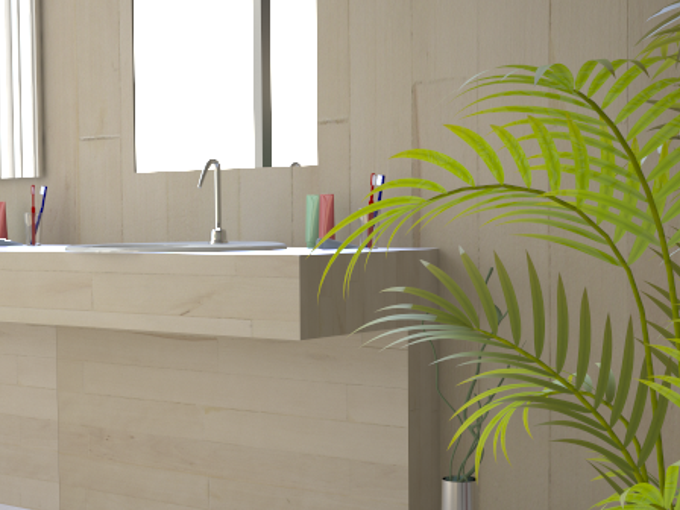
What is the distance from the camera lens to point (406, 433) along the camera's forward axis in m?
3.10

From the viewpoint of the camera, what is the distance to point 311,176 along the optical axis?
11.2 ft

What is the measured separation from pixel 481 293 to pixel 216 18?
82.5 inches

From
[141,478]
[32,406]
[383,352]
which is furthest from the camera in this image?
[32,406]

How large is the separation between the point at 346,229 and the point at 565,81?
201cm

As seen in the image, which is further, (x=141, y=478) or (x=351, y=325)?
(x=141, y=478)

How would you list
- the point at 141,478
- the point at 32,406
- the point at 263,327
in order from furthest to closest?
the point at 32,406 > the point at 141,478 > the point at 263,327

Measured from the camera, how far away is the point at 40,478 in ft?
12.7

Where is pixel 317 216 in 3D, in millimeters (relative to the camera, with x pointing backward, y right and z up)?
(-3303, -55, 95)

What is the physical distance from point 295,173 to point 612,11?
0.93 m

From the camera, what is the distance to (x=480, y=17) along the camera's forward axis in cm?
310

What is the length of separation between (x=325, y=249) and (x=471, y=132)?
1699 millimetres

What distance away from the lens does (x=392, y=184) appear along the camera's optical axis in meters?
1.44

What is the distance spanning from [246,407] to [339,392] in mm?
298

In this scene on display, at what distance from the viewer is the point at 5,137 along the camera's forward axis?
4.08m

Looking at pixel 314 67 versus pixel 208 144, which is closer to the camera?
pixel 314 67

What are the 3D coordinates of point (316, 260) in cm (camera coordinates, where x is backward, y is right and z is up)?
(-281, -5, -1)

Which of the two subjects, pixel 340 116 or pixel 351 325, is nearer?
pixel 351 325

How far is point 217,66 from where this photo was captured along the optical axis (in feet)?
11.8

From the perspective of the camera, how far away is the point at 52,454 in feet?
12.6

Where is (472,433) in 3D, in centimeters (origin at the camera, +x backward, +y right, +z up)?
(-289, 29, -38)

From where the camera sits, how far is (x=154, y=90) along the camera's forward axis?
3.74 m

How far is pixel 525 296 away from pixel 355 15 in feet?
2.69
